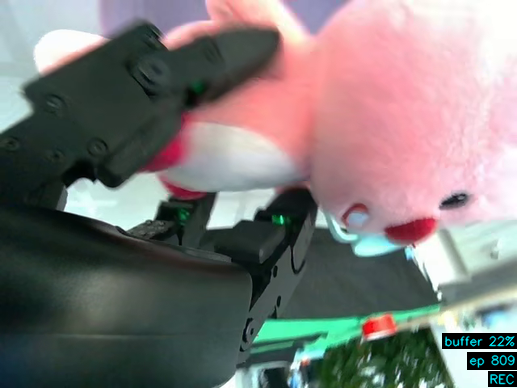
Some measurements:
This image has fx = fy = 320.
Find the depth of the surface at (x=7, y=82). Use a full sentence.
The distance from the camera to the surface at (x=7, y=82) is 217 millimetres.
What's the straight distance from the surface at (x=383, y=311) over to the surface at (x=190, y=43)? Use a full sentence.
distance from the surface at (x=383, y=311) to the surface at (x=190, y=43) is roughly 934 millimetres
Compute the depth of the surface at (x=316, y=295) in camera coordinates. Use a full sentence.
The surface at (x=316, y=295) lies at roughly 830 millimetres from the camera.
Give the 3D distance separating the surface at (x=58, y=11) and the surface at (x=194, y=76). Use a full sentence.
Measured in 3D, the distance from the surface at (x=58, y=11) to the surface at (x=194, y=76) is 163 millimetres.
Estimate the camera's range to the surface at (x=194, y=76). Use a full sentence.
Seen from the camera, the surface at (x=194, y=76) lies at a depth of 85 millimetres.
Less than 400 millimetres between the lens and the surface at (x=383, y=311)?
No.
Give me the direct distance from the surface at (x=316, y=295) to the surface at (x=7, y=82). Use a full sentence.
From the surface at (x=316, y=295) to the surface at (x=7, y=82) it is 770 millimetres.
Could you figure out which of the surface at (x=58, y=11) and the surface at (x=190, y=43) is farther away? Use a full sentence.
For the surface at (x=58, y=11) versus the surface at (x=190, y=43), the deeper object is the surface at (x=58, y=11).
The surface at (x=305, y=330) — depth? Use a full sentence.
Relative to the camera, the surface at (x=305, y=330) sits at a depth of 878 millimetres.
